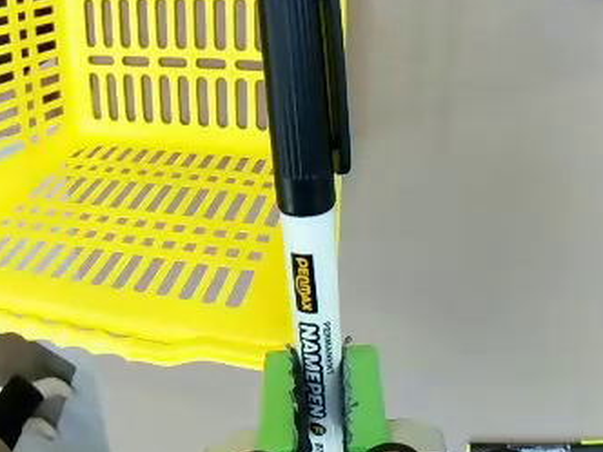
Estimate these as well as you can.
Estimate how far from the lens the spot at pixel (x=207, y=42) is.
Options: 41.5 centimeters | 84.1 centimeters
41.5 centimeters
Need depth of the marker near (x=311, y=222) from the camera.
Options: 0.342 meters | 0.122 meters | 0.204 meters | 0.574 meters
0.122 meters
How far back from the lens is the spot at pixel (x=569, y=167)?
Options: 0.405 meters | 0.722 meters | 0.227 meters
0.405 meters
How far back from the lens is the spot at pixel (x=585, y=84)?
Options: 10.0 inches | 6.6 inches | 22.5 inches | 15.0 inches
15.0 inches
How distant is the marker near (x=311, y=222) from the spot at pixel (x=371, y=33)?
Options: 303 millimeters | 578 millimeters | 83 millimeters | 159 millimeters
303 millimeters
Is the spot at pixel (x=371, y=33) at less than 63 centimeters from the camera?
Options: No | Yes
Yes
